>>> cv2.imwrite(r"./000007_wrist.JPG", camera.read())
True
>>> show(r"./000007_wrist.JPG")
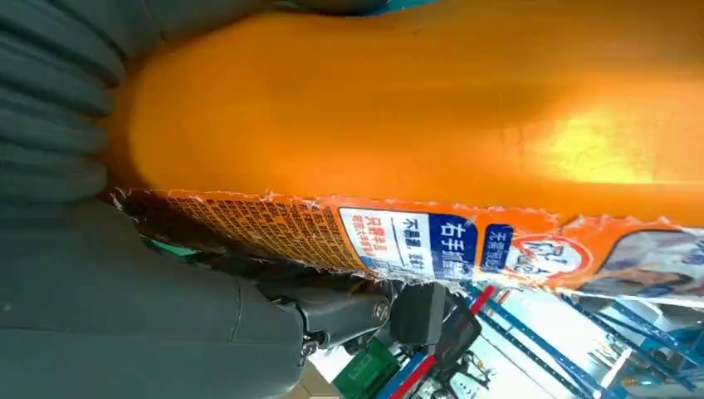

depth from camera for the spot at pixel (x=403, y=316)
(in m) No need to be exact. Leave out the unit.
0.93
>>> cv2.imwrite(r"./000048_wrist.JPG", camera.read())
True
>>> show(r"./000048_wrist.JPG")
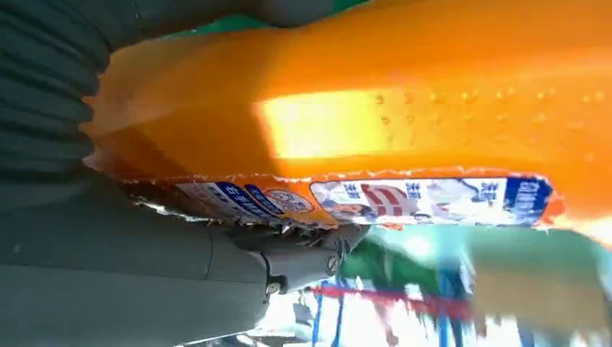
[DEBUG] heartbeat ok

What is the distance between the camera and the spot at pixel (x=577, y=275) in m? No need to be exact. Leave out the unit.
0.57
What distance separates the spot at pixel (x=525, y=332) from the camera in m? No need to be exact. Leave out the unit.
0.59
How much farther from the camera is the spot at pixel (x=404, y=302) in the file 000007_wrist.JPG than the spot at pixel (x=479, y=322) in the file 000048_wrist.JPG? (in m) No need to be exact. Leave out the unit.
0.31
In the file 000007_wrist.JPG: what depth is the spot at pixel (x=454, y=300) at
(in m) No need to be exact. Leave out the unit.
1.95
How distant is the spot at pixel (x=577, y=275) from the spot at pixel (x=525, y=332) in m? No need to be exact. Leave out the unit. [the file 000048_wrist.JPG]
0.14
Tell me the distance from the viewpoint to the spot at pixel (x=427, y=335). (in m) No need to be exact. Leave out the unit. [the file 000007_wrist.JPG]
0.91
